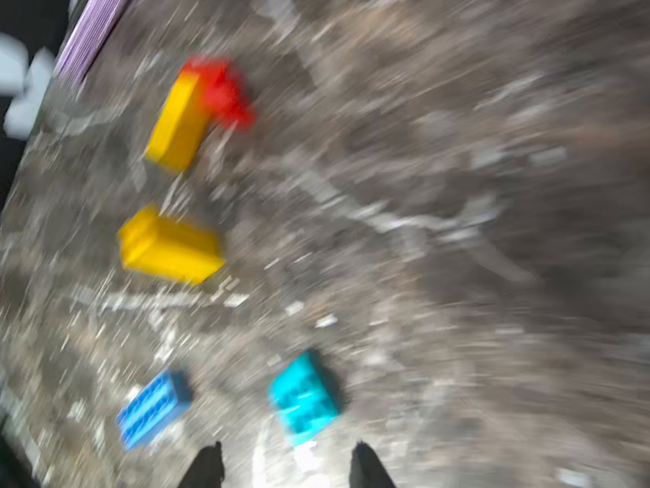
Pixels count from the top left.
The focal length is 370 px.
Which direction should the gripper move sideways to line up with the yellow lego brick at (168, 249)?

Left.

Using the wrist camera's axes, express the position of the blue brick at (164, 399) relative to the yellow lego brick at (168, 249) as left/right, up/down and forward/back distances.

Left: 1.0 centimeters, down: 11.5 centimeters, forward: 2.2 centimeters.

